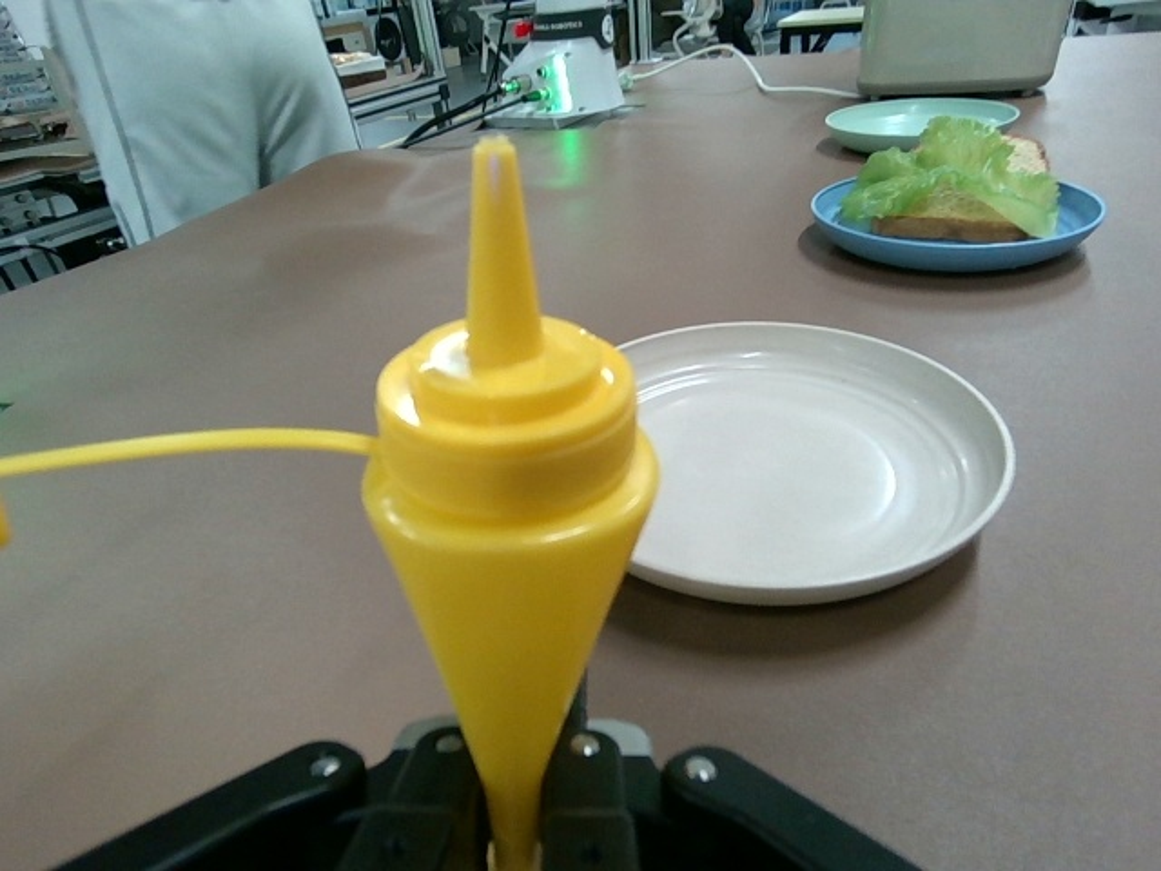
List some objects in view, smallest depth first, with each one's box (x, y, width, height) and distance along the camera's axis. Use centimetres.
- white plate: [622, 323, 392, 281]; 30.9 cm
- blue plate: [811, 178, 296, 94]; 49.7 cm
- bread slice: [873, 134, 176, 109]; 49.8 cm
- green lettuce: [840, 116, 219, 122]; 51.7 cm
- white plate: [825, 98, 195, 54]; 79.0 cm

